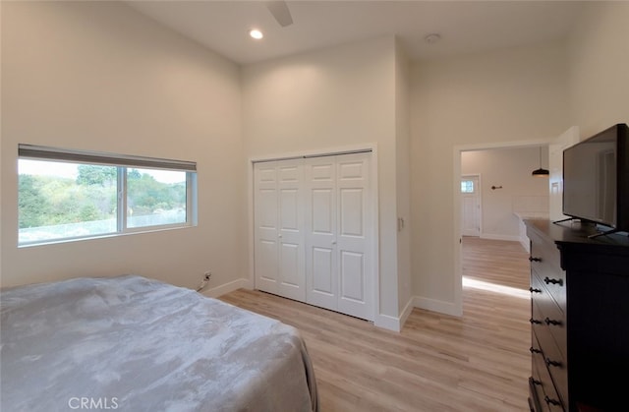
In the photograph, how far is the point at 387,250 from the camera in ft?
9.19

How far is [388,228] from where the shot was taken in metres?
2.79

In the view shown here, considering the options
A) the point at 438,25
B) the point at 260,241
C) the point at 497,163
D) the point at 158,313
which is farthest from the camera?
the point at 497,163

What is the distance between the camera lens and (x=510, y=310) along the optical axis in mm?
3119

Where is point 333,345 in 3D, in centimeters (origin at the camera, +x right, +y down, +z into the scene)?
(18, 134, 244)

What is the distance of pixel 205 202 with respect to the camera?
11.1 ft

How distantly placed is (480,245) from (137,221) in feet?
25.8

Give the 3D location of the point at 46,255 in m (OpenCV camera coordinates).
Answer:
(-2.20, 0.40, 2.10)

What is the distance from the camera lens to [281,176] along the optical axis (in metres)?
3.53

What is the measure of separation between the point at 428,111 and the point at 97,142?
143 inches

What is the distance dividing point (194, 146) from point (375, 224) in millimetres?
2422

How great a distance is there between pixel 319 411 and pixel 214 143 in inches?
124

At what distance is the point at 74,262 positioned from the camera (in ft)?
7.37

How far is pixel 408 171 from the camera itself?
3238mm

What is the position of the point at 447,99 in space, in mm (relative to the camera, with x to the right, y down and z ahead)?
(1649, -1315, 3158)

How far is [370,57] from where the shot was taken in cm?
288

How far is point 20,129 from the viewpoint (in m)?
1.96

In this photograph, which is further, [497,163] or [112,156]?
[497,163]

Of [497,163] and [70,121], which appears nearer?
[70,121]

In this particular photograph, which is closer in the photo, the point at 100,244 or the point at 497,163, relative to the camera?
the point at 100,244

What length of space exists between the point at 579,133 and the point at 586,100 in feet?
0.89

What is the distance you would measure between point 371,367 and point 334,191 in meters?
1.84

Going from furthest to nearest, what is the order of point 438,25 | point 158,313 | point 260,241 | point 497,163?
1. point 497,163
2. point 260,241
3. point 438,25
4. point 158,313
